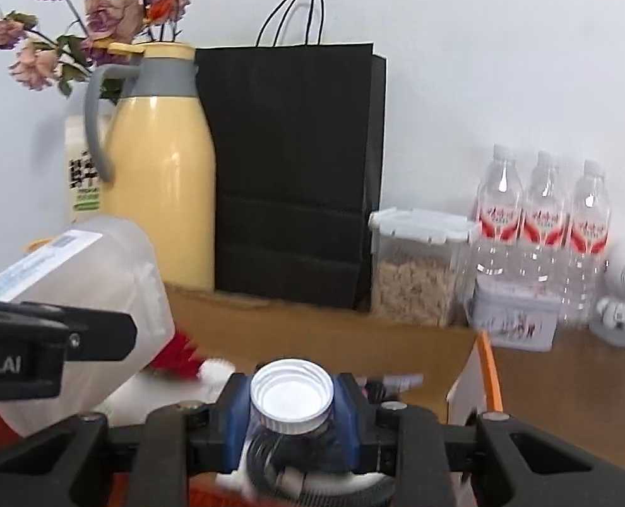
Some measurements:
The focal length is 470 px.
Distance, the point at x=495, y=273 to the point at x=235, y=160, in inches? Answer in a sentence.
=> The distance is about 14.5 inches.
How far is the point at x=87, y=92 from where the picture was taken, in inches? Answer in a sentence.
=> The point at x=87, y=92 sits about 16.8 inches away.
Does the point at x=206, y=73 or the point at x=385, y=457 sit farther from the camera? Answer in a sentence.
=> The more distant is the point at x=206, y=73.
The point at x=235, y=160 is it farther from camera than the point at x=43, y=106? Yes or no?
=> No
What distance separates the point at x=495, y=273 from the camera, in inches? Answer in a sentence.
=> I'd say 22.6 inches.
